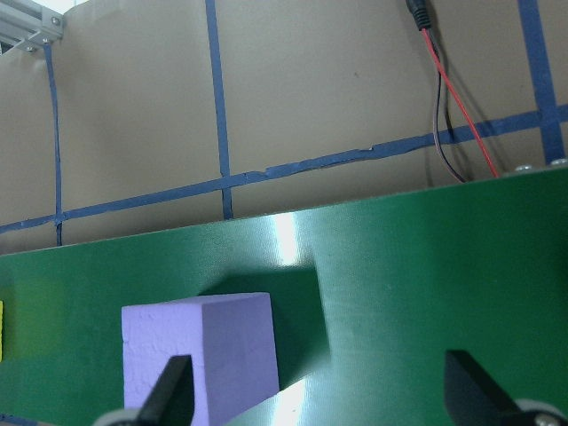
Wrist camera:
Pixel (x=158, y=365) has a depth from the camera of 8 inches.
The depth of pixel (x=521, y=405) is 7 inches.
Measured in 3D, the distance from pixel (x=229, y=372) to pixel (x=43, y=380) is 10 inches.
